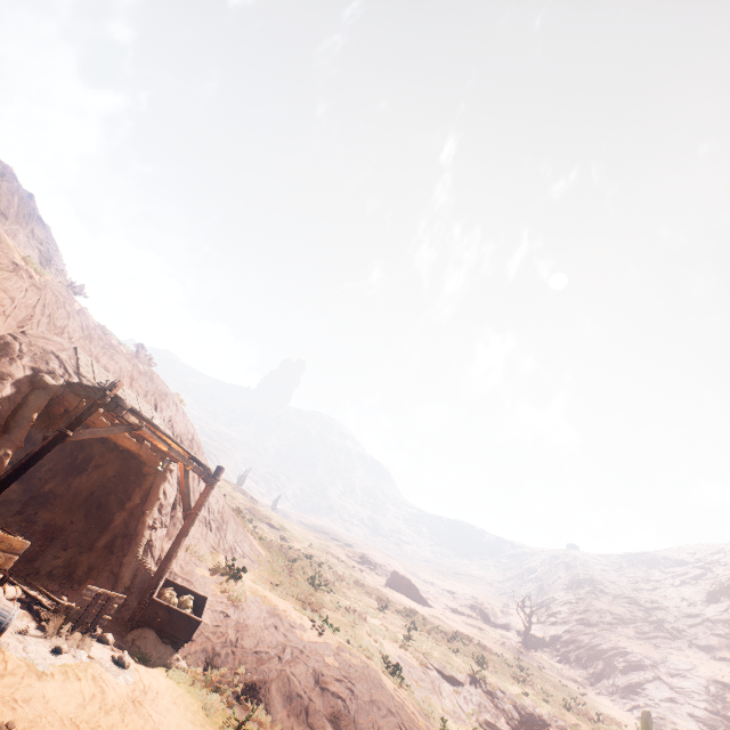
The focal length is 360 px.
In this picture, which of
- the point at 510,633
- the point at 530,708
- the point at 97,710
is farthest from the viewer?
the point at 510,633

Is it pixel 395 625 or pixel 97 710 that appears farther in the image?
pixel 395 625

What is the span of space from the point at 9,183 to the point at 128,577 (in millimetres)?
39698

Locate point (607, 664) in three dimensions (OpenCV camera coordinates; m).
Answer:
(27.75, 34.27, 41.78)

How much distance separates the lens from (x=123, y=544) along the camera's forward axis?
1184cm

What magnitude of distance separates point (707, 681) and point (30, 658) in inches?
2297

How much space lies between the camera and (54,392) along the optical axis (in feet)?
32.7

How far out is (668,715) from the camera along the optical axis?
3316cm

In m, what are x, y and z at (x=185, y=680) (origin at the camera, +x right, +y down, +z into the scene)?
(-4.43, 7.77, 8.99)

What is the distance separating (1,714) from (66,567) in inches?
345

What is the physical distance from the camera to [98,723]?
605 cm

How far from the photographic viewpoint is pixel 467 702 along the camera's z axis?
18.3 m

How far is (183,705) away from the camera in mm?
8102

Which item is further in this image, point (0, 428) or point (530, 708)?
point (530, 708)

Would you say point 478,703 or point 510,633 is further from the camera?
point 510,633

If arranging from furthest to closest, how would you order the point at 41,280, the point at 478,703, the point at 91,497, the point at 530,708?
the point at 530,708 → the point at 478,703 → the point at 91,497 → the point at 41,280

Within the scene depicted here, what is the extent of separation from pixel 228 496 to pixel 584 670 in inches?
1881

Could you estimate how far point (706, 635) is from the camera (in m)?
48.7

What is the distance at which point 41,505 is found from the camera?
14344mm

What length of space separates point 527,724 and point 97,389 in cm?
2509

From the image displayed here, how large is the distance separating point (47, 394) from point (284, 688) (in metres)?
10.1

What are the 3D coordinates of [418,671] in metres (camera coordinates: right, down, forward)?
(2.64, 15.23, 18.16)

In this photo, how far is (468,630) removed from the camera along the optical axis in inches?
1817
